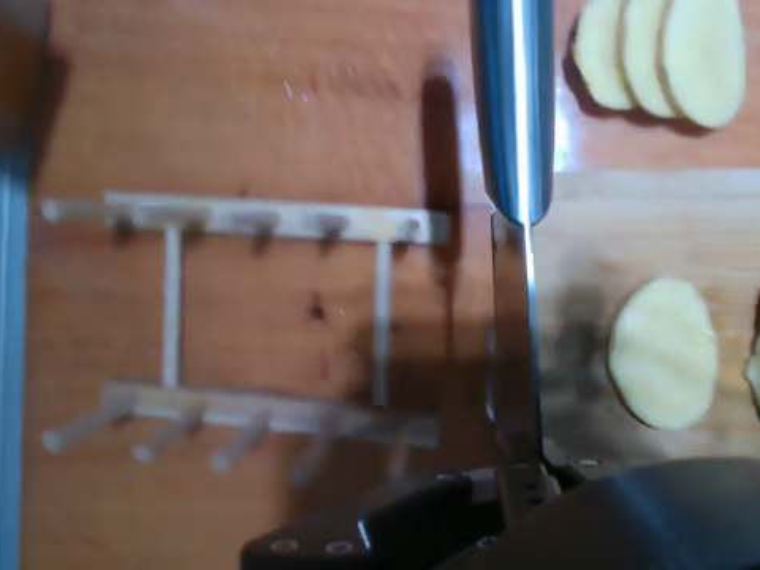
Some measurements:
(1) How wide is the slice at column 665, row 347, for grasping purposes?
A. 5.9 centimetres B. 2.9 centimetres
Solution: A. 5.9 centimetres
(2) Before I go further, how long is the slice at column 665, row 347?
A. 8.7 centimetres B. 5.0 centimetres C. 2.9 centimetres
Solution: A. 8.7 centimetres
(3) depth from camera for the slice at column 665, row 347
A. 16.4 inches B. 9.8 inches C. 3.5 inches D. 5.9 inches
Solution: A. 16.4 inches
